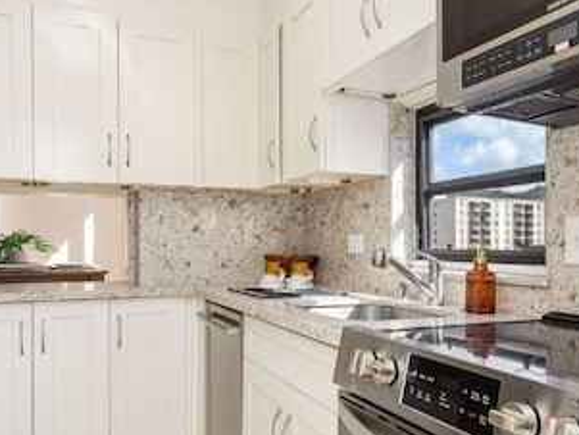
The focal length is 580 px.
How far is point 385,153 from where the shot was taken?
2.39 metres

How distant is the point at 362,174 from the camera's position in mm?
2366

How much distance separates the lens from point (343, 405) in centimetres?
134

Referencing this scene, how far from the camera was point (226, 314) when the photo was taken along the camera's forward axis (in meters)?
2.38

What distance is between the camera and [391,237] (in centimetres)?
240

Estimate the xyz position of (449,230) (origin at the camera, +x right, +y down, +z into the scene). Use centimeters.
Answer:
(64, 5, 226)

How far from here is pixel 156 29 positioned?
2.88 metres

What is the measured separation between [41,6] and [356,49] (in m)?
1.55

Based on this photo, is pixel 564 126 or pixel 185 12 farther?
pixel 185 12

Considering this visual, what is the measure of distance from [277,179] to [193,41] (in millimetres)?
821

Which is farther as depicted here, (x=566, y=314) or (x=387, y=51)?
(x=387, y=51)

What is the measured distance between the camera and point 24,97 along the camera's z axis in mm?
2653

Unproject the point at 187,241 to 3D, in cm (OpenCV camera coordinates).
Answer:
(-53, 13, 311)

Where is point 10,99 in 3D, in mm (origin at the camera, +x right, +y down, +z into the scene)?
(-1195, -507, 2632)

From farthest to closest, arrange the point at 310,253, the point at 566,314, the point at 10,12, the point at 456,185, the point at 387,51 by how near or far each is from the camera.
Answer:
the point at 310,253
the point at 10,12
the point at 456,185
the point at 387,51
the point at 566,314

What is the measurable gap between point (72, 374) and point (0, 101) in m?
1.22

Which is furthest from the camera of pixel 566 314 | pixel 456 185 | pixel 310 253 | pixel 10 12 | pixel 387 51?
pixel 310 253

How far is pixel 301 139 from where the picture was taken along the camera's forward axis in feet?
8.22

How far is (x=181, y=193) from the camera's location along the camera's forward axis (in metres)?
3.12

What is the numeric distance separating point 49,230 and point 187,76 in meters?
4.93

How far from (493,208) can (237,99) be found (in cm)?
151

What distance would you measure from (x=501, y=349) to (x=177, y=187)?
2193 mm

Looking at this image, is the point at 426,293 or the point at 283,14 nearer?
the point at 426,293
